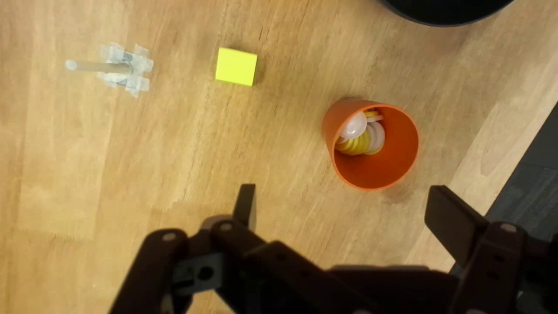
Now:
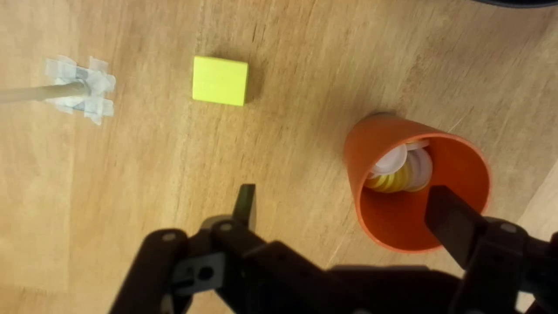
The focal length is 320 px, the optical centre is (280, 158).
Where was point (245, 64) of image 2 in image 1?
[255, 55]
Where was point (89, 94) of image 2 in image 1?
[131, 73]
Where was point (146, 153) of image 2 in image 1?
[171, 122]
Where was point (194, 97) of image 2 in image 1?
[217, 77]
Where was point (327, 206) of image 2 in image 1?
[308, 169]
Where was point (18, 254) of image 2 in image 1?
[54, 204]
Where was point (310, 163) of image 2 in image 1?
[297, 134]
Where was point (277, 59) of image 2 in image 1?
[276, 54]
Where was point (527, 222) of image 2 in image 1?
[455, 186]
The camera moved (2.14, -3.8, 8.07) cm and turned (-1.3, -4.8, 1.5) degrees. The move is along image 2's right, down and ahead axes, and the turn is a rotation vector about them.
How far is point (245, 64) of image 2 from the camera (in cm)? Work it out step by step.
Match in image 1: (255, 55)
Lens distortion: small
Corrected for the turn = (255, 55) rotated by (1.3, 4.8, -1.5) degrees = (279, 48)
Disparity in x = 279 − 245 = 34 px
Pixels from centre = 279 − 280 = -1 px
Depth = (focal length × move right − pixels from centre × move ahead) / disparity = (320 × 2.14 − (-1) × 8.07) / 34 = (684.8 − (-8.07)) / 34 = 692.87 / 34 = 20.4 cm
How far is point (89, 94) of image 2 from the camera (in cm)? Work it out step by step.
Match in image 1: (131, 73)
Lens distortion: small
Corrected for the turn = (131, 73) rotated by (1.3, 4.8, -1.5) degrees = (160, 72)
Disparity in x = 160 − 89 = 71 px
Pixels from centre = 160 − 280 = -120 px
Depth = (focal length × move right − pixels from centre × move ahead) / disparity = (320 × 2.14 − (-120) × 8.07) / 71 = (684.8 − (-968.4)) / 71 = 1653.2 / 71 = 23.3 cm
